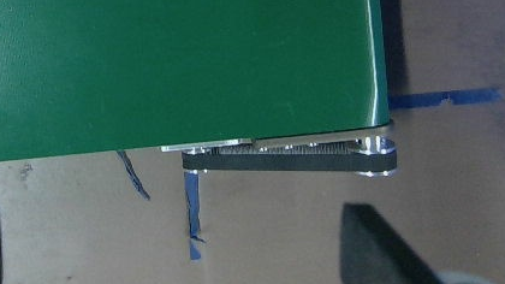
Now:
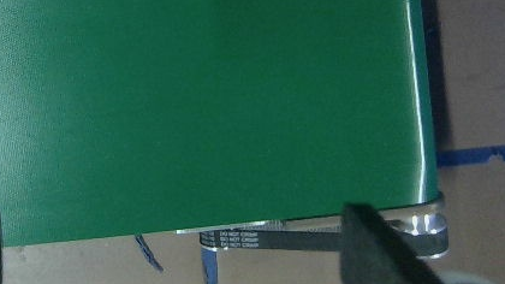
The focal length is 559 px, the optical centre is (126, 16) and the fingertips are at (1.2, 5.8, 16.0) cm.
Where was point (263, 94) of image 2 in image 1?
[239, 29]
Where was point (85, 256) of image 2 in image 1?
[81, 185]
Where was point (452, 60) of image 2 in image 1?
[409, 14]
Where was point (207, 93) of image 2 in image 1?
[190, 26]
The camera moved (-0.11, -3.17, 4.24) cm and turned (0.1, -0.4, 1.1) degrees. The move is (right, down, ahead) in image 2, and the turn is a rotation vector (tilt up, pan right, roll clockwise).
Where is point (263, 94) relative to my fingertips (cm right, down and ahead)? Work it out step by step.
In image 1: (239, 29)
Lens distortion: small
Without the rotation = (239, 29) rotated by (-0.1, 0.4, -1.1) degrees = (243, 28)
Disparity in y = 28 − 94 = -66 px
Pixels from centre = 28 − 16 = 12 px
Depth = (focal length × move down − pixels from centre × move ahead) ÷ disparity = (559 × (-3.17) − 12 × 4.24) ÷ (-66) = (-1772.03 − 50.88) ÷ (-66) = -1822.91 ÷ (-66) = 27.6 cm
Right of the camera = (x − centre x) × depth ÷ focal length = (263 − 126) × 27.6 ÷ 559 = 6.8 cm
Down from the camera = (y − centre y) × depth ÷ focal length = (94 − 16) × 27.6 ÷ 559 = 3.9 cm
From the fingertips = (right, down, depth) − fingertips = (6.8, 3.9, 27.6) − (1.2, 5.8, 16.0) = (5.6, -1.9, 11.6) cm
Would the fingertips close on that exact spot? no
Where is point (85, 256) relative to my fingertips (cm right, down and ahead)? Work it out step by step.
In image 1: (81, 185)
Lens distortion: small
Without the rotation = (81, 185) rotated by (-0.1, 0.4, -1.1) degrees = (88, 187)
Disparity in y = 187 − 256 = -69 px
Pixels from centre = 187 − 16 = 171 px
Depth = (focal length × move down − pixels from centre × move ahead) ÷ disparity = (559 × (-3.17) − 171 × 4.24) ÷ (-69) = (-1772.03 − 725.04) ÷ (-69) = -2497.07 ÷ (-69) = 36.2 cm
Right of the camera = (x − centre x) × depth ÷ focal length = (85 − 126) × 36.2 ÷ 559 = -2.7 cm
Down from the camera = (y − centre y) × depth ÷ focal length = (256 − 16) × 36.2 ÷ 559 = 15.5 cm
From the fingertips = (right, down, depth) − fingertips = (-2.7, 15.5, 36.2) − (1.2, 5.8, 16.0) = (-3.9, 9.7, 20.2) cm
Would the fingertips close on that exact spot? no
